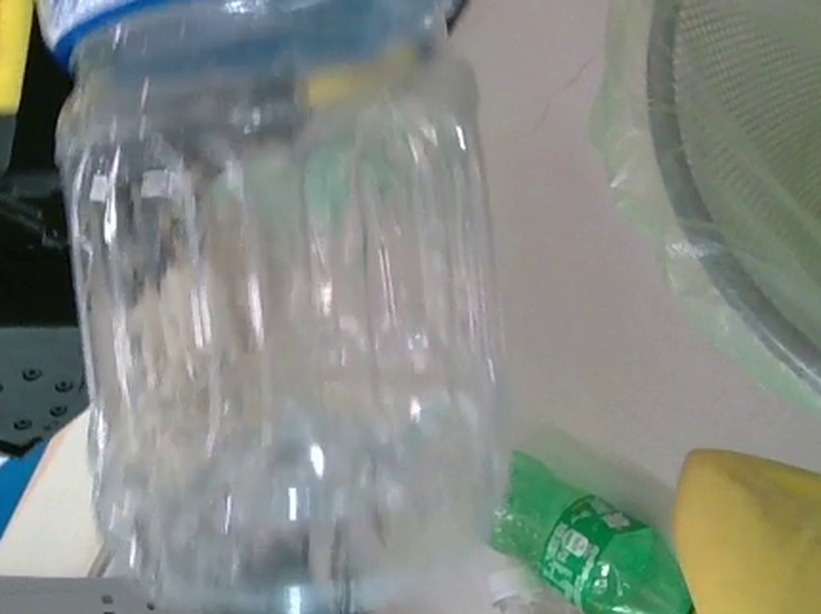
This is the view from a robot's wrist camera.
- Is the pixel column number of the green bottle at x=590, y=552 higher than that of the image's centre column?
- Yes
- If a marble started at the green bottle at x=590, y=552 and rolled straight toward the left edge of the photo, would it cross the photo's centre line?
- Yes
